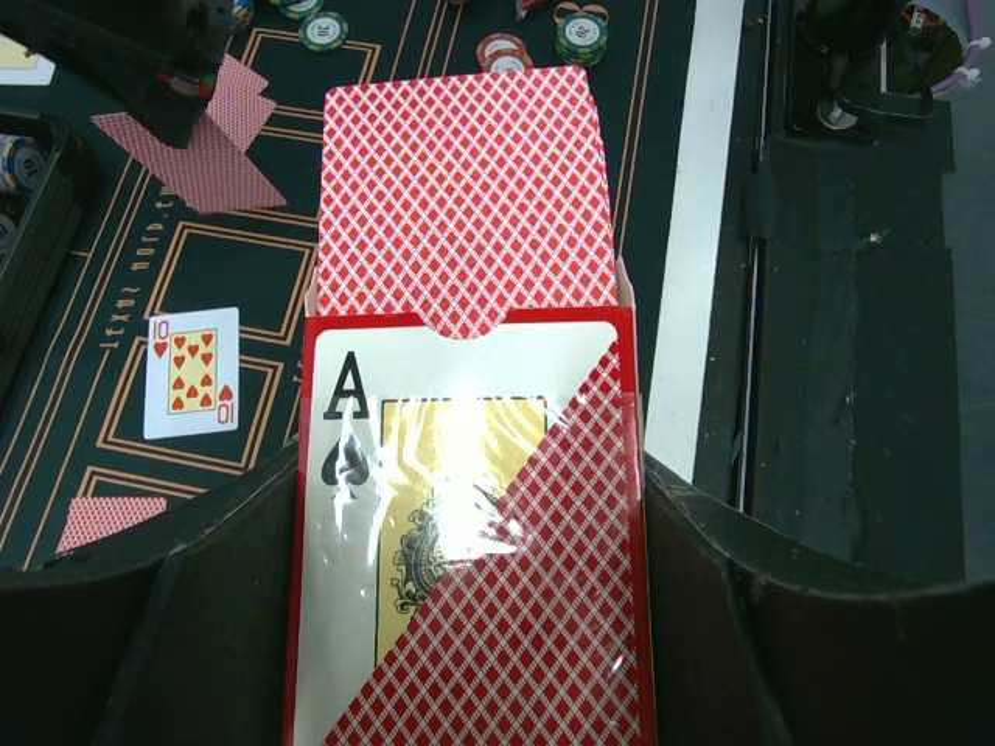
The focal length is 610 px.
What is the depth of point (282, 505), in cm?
10.4
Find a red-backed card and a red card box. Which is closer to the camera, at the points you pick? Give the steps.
Red-backed card: at (459, 187), depth ≈ 12.9 cm
Red card box: at (468, 608), depth ≈ 10.4 cm
Compare the depths: 10.4 < 12.9
Closer to the camera: red card box
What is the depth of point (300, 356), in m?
0.42
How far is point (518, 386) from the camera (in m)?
0.11
